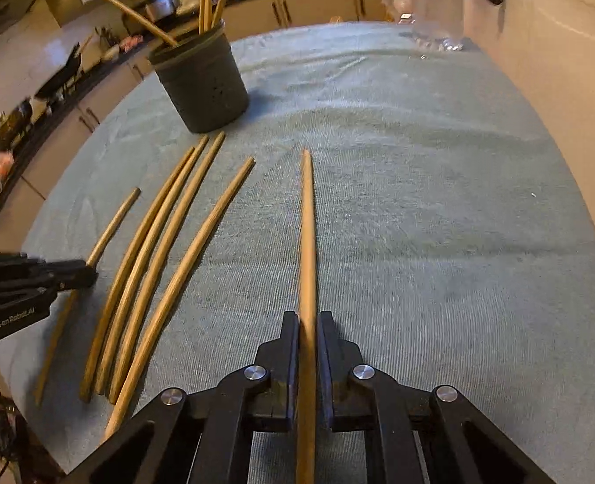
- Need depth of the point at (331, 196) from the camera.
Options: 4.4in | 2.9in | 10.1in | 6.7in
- 6.7in
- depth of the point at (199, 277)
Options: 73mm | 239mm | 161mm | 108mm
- 161mm
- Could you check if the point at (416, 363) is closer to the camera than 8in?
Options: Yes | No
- Yes
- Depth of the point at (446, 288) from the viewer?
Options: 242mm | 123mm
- 123mm
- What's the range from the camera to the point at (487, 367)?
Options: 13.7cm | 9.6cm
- 9.6cm
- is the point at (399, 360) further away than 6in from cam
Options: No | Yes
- No
